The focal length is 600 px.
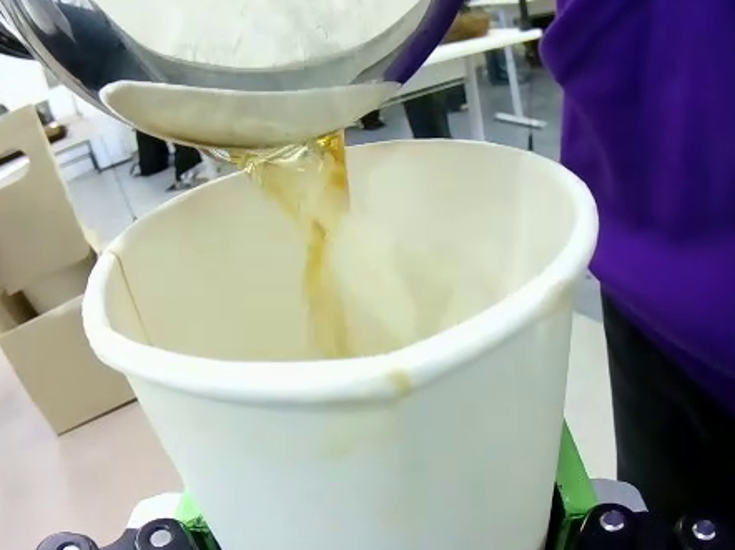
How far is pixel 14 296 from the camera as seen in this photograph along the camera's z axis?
0.464m

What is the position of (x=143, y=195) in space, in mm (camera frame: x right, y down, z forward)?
(-1623, -585, 4189)

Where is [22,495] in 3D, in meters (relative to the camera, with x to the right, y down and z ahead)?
(-0.233, 0.150, 0.345)

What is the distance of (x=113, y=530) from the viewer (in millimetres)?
308

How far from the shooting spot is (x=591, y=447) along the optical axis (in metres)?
1.377

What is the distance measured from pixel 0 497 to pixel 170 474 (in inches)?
5.32

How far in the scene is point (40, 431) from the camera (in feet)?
1.345

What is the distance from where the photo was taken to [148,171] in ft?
15.910

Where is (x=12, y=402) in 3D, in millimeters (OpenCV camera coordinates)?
(-307, 111, 455)

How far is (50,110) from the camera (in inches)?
213.73

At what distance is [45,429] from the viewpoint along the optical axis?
0.411 metres

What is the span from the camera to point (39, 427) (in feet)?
1.356

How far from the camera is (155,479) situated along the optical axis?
1.127 feet
